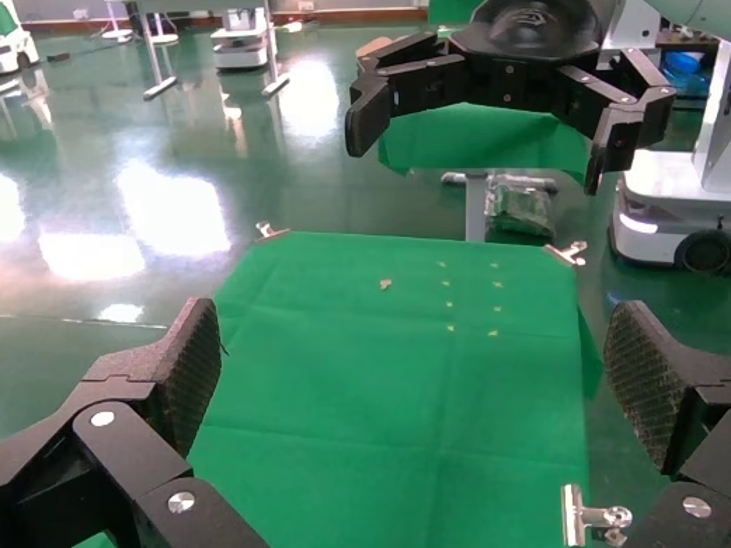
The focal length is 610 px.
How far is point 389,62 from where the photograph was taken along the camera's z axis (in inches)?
12.11

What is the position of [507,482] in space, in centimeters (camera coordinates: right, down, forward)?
(15.5, 22.9, 65.7)

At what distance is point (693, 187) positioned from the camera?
1892 millimetres

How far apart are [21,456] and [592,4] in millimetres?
335

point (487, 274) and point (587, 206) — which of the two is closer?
point (487, 274)

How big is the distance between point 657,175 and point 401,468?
1684 mm

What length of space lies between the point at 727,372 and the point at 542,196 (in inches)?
93.92

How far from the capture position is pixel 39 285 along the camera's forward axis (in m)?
2.110

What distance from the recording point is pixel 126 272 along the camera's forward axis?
2.176 meters

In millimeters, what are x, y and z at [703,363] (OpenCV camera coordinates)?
(70, 19, 124)

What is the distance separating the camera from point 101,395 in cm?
11.6

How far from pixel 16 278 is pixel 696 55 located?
133.69 inches

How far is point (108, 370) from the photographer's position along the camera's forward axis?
0.125 meters

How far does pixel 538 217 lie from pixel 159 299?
1.384 m

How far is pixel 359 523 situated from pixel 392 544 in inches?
1.61

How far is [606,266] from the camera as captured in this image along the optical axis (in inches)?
78.02

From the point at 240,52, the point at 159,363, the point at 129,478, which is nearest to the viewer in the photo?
the point at 129,478

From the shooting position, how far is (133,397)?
116mm

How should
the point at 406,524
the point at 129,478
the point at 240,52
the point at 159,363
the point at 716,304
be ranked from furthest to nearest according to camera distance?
1. the point at 240,52
2. the point at 716,304
3. the point at 406,524
4. the point at 159,363
5. the point at 129,478

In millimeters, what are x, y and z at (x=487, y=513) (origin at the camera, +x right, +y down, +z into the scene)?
(127, 250, 625)

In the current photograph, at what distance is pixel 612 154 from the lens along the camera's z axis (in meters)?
0.239

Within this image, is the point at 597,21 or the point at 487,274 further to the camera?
the point at 487,274
